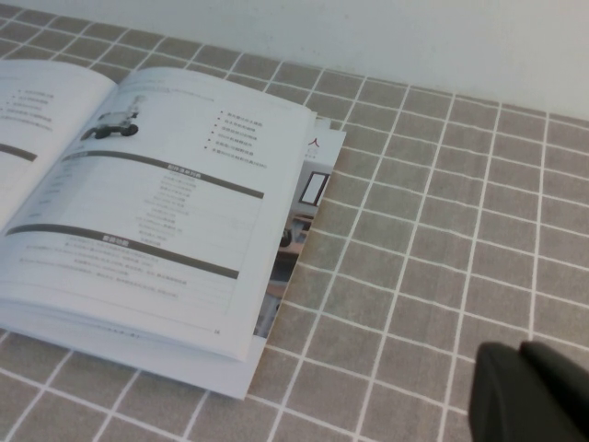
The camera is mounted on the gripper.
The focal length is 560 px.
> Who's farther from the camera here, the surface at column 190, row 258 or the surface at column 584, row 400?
The surface at column 190, row 258
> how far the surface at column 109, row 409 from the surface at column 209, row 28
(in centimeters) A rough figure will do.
45 centimetres
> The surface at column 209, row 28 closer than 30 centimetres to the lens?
No
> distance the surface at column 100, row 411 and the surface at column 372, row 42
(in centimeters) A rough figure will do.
44 centimetres
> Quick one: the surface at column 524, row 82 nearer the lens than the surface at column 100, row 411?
No
